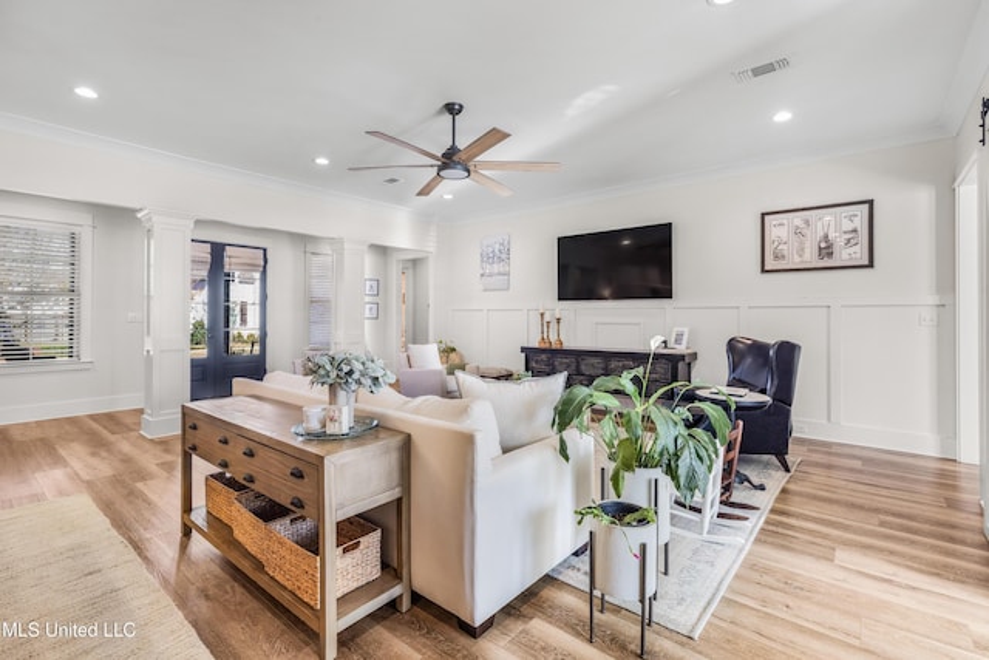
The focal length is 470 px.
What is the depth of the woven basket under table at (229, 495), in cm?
239.3
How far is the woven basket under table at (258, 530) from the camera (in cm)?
217.2
